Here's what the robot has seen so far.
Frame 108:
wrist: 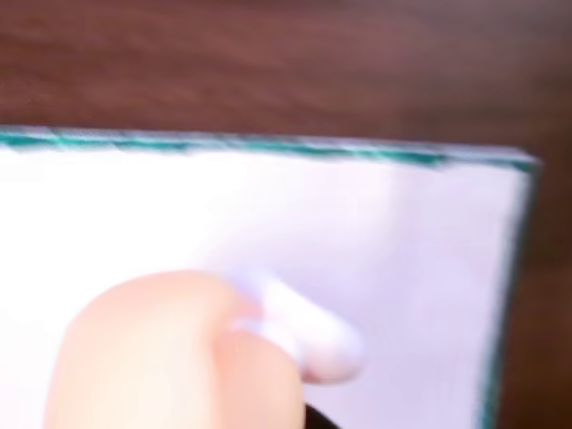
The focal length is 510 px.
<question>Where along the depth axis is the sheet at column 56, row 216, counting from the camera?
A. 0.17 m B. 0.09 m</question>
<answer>A</answer>
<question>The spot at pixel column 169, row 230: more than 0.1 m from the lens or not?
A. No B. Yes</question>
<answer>B</answer>
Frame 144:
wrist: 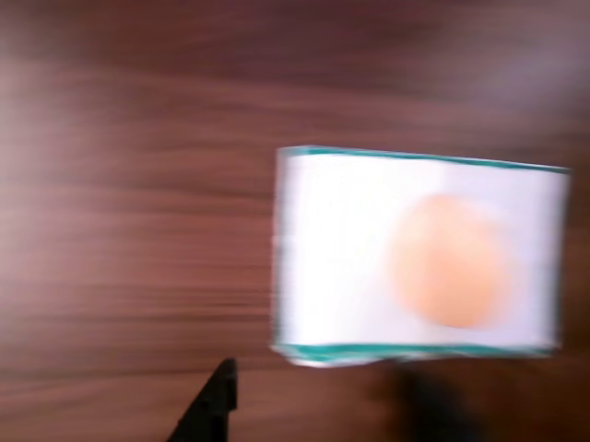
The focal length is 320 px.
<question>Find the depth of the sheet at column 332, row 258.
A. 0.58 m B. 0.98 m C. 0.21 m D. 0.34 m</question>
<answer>C</answer>
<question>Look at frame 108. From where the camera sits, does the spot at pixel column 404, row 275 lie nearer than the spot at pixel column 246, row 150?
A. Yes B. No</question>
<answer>B</answer>
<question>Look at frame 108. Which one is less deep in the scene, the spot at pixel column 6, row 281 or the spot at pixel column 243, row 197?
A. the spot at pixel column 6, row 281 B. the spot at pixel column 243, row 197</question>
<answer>A</answer>
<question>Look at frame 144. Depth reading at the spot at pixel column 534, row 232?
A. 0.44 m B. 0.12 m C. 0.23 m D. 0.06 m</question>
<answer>C</answer>
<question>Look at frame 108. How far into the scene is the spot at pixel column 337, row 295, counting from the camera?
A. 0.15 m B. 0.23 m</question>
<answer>B</answer>
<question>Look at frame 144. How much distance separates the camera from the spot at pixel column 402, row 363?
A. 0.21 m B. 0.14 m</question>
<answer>A</answer>
